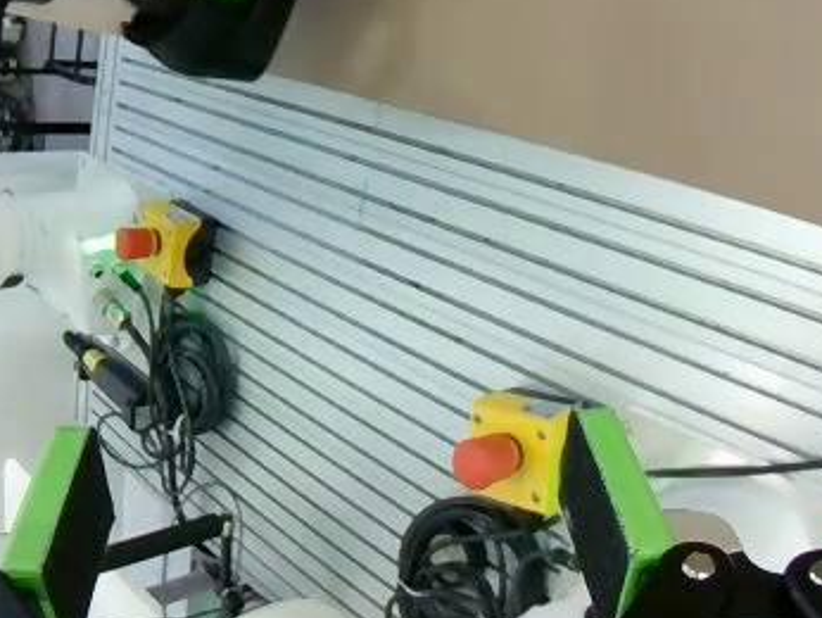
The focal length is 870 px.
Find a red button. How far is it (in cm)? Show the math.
Location: (488, 459)
Edge pixels: (453, 469), (518, 453)
Apparent size = √((518 - 453)² + (469 - 453)²) = 67 px
Physical size ≈ 4.8 cm
Depth = focal length × physical size / apparent size = 870 × 4.8 / 67 = 62.3 cm
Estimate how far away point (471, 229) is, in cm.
70.4
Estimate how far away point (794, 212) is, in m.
0.384
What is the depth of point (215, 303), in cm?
97.3
